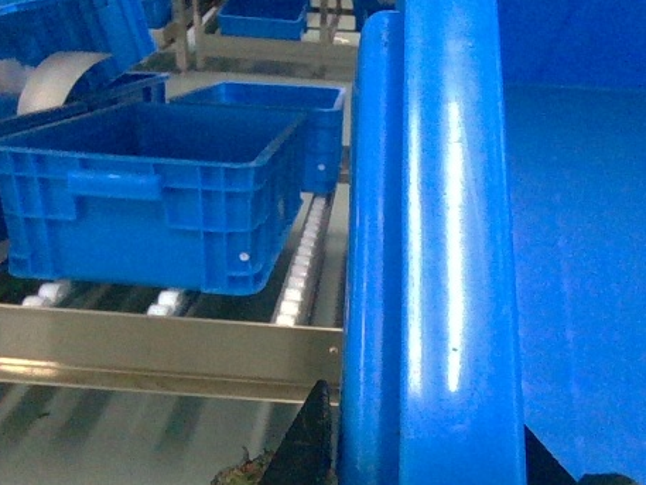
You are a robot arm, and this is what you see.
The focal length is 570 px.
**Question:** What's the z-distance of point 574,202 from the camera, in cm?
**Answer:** 25.5cm.

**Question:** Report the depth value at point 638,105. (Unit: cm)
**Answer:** It's roughly 28.0cm from the lens.

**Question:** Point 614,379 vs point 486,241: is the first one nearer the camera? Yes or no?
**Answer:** No.

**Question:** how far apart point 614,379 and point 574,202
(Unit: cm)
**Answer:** Somewhere around 8.1cm.

